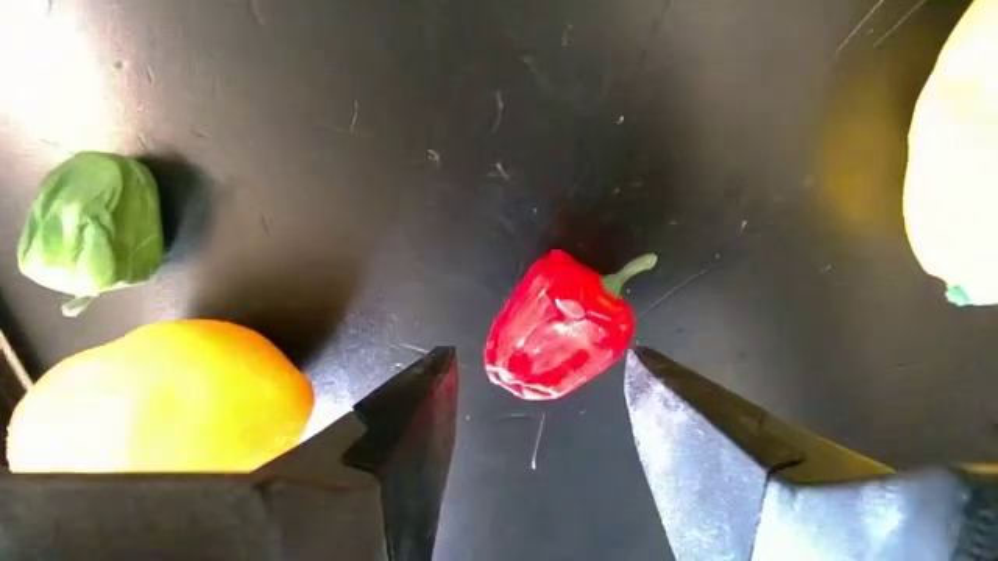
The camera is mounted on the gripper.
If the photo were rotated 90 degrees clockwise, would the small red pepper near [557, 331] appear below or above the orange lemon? below
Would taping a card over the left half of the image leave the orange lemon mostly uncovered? no
